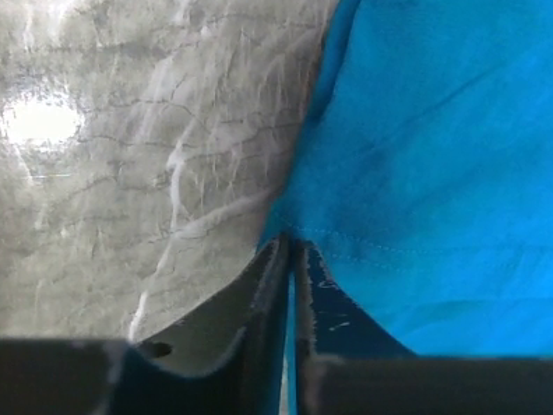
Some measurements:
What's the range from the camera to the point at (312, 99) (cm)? 14.3
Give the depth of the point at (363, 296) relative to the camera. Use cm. 17.9
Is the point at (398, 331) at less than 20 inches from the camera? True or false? True.
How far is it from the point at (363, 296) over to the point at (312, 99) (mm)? 70
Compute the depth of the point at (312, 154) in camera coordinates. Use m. 0.151
